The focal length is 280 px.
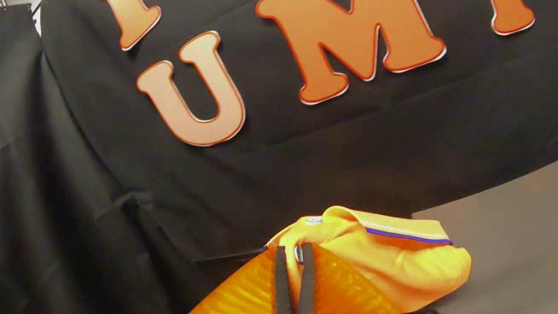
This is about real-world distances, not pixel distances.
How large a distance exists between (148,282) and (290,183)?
672mm

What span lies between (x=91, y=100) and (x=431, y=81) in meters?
1.072

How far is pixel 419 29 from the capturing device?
1.649 ft

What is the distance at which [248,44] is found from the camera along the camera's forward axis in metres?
0.611

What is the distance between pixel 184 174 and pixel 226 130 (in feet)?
0.864

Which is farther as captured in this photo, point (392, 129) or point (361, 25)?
point (392, 129)

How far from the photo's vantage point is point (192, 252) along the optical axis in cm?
94.5

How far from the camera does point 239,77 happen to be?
66.0 cm

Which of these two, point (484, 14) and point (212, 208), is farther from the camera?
point (212, 208)

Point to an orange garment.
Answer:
[398,255]

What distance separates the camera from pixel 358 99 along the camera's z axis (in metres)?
0.632

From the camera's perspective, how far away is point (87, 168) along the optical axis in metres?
0.787

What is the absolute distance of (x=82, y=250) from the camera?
0.703 m

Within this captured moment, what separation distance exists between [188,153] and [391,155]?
60.3 centimetres

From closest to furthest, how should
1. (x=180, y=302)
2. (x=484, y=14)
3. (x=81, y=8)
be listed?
(x=484, y=14)
(x=81, y=8)
(x=180, y=302)

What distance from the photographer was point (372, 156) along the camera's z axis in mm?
708

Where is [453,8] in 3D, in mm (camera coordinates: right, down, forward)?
(408, -389, 451)

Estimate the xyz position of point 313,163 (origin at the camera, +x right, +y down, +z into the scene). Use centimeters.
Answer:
(9.5, 2.1, 75.5)
